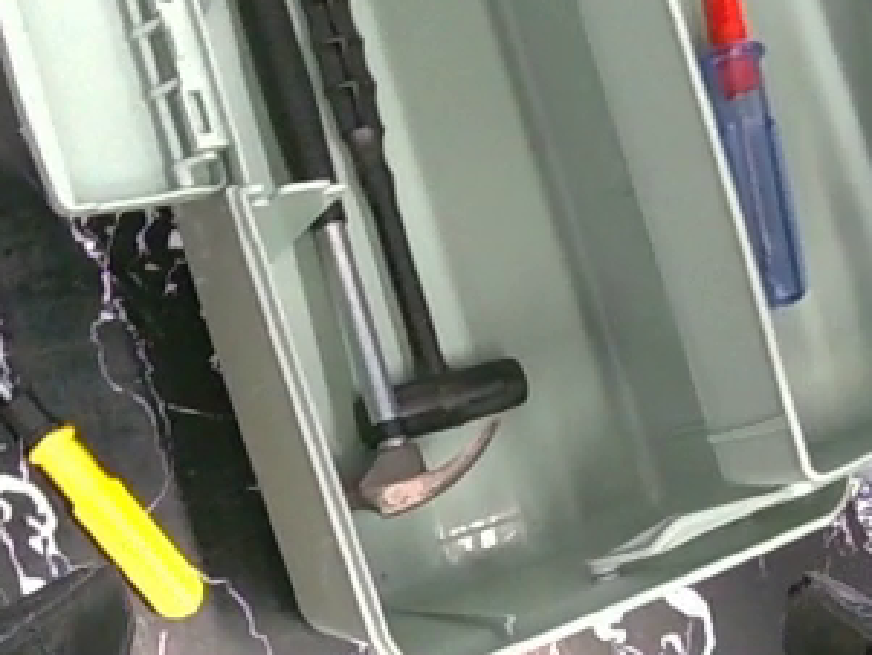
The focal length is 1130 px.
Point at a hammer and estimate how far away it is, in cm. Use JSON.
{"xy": [441, 401], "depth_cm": 45.7}
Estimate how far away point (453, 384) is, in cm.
46.4
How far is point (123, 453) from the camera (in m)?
0.428
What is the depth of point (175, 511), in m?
0.434
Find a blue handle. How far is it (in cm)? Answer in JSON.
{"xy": [737, 91], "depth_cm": 40.6}
